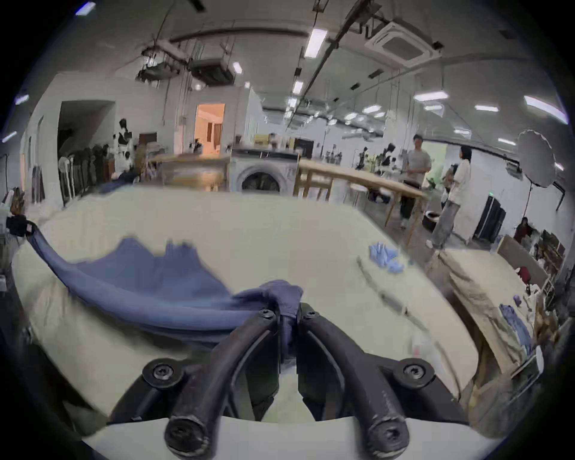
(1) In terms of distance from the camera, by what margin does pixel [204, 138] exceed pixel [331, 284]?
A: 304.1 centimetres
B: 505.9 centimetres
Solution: B
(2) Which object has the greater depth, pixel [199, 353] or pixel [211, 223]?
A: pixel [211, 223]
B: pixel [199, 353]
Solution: A
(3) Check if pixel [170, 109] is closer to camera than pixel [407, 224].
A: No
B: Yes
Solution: A
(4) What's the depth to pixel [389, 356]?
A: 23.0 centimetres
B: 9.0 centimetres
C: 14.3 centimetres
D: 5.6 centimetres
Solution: A
